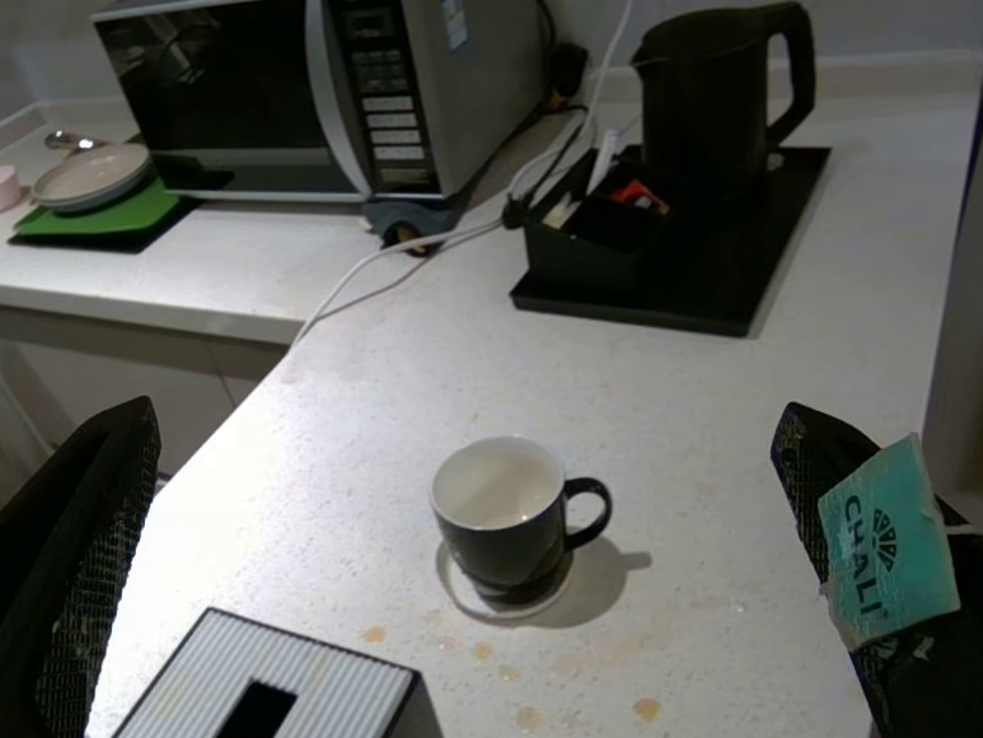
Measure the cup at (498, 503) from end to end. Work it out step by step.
True span ≈ 10.4 cm
Opposite edges: (447, 460), (563, 557)
Apparent span = √((563 - 447)² + (557 - 460)²) = 151 px
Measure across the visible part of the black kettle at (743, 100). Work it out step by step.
True span ≈ 18.1 cm
Opposite edges: (644, 112), (814, 93)
Apparent span = √((814 - 644)² + (112 - 93)²) = 171 px
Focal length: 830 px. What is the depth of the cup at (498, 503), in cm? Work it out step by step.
Depth = focal length × true span / apparent span = 830 × 10.4 / 151 = 57.2 cm
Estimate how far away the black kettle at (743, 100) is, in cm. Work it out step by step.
Depth = focal length × true span / apparent span = 830 × 18.1 / 171 = 87.9 cm
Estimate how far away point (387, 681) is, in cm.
38.9
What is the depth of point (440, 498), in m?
0.557
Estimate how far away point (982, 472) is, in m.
1.309
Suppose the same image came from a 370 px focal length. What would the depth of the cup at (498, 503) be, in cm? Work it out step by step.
Depth = focal length × true span / apparent span = 370 × 10.4 / 151 = 25.5 cm
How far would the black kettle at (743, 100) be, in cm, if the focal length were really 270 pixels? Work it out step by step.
Depth = focal length × true span / apparent span = 270 × 18.1 / 171 = 28.6 cm
